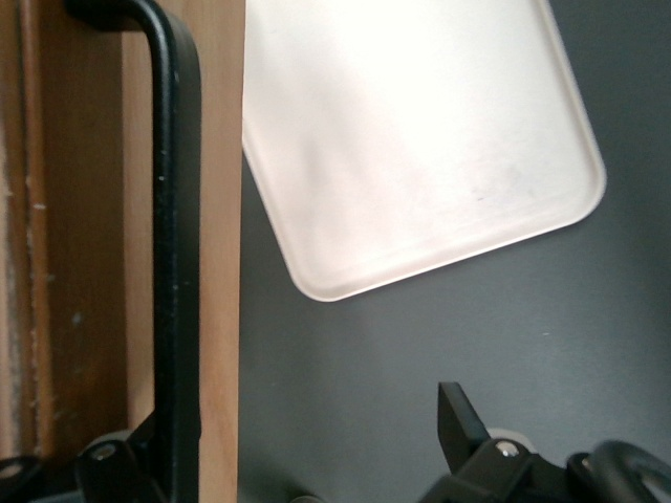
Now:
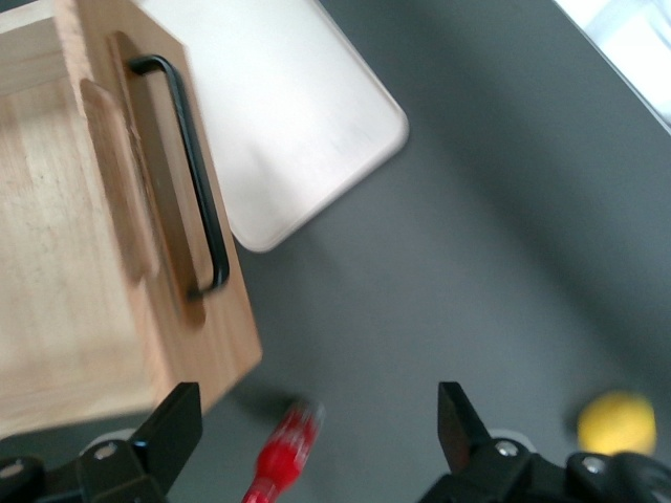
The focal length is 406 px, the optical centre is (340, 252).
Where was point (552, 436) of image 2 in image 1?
out of view
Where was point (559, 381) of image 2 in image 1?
out of view
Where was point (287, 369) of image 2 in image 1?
[306, 460]
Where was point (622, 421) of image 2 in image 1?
out of view
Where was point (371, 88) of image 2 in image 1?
[562, 119]
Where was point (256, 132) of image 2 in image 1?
[362, 130]
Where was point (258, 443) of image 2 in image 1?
out of view
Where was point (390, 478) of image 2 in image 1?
out of view
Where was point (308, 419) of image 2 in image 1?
out of view
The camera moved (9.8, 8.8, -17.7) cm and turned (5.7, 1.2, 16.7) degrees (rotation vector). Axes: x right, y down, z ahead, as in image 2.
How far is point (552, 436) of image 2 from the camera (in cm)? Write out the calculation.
Same point in image 1: out of view, so can't triangulate
Depth ≈ 51.1 cm
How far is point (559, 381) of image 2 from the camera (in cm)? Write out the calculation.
Same point in image 1: out of view, so can't triangulate
Depth ≈ 50.5 cm
